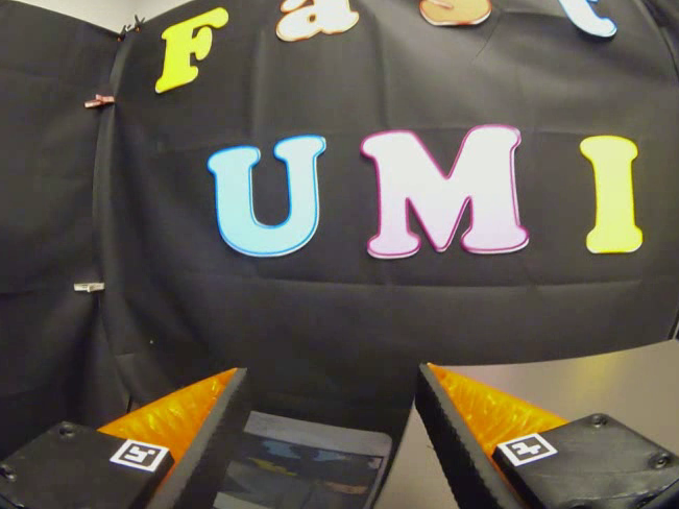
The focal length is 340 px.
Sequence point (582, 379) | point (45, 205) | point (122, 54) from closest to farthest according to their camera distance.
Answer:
1. point (582, 379)
2. point (45, 205)
3. point (122, 54)

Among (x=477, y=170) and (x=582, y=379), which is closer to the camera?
(x=582, y=379)

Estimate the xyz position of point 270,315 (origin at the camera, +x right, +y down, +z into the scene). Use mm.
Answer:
(-171, 176, 830)

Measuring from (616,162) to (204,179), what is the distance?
1053mm

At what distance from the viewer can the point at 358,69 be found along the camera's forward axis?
71.6cm

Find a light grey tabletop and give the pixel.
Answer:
(627, 400)

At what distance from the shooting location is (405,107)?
69.9 centimetres

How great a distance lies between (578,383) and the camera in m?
0.271

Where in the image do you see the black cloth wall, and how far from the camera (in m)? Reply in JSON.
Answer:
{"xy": [388, 300], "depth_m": 0.751}

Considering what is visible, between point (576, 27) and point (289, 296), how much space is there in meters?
1.134

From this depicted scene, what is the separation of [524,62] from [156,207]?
109.6cm

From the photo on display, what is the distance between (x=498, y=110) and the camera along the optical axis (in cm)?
64.3

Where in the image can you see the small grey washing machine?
[299,493]

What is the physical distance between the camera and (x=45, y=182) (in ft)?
2.470

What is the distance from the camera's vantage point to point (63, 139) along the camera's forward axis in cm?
79.5

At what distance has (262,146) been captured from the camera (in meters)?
0.798

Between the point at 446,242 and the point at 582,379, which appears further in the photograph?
the point at 446,242

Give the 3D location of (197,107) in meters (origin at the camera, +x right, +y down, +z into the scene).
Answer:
(-0.413, -0.480, 0.842)

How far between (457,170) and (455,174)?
12 mm

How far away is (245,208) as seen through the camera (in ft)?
2.704
